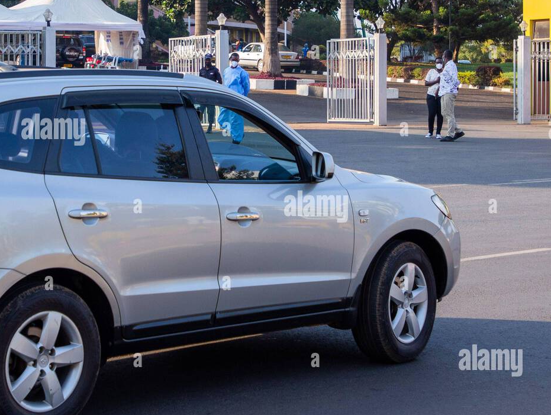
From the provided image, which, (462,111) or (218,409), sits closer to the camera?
(218,409)

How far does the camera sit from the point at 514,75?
33707mm

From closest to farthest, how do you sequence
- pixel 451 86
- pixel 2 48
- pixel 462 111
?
pixel 451 86 → pixel 2 48 → pixel 462 111

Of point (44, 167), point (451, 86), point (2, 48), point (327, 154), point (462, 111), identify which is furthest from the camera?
point (462, 111)

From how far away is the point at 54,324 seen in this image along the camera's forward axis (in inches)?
211

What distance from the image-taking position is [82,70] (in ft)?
19.9

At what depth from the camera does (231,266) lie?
19.8 ft

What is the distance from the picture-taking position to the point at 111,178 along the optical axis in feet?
18.6

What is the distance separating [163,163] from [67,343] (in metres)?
1.10

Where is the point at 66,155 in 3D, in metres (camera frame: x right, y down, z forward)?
(-1.04, -0.26, 5.56)

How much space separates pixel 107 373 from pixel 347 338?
5.95 ft

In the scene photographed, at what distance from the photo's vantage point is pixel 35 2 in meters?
41.8

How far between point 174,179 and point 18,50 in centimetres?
2549

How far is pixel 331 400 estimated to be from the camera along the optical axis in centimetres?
617

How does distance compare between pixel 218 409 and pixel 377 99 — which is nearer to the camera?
pixel 218 409

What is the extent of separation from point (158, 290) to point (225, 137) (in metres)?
1.36

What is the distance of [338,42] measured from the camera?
33.6m

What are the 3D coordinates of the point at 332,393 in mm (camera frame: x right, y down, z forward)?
(328, 1068, 6304)

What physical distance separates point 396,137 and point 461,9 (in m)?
27.7

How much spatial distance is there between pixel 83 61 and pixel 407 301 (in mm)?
43697

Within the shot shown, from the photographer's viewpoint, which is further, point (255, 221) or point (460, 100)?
point (460, 100)

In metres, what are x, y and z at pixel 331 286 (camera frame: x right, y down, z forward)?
(0.33, 0.47, 6.57)

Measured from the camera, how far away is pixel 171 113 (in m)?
6.10
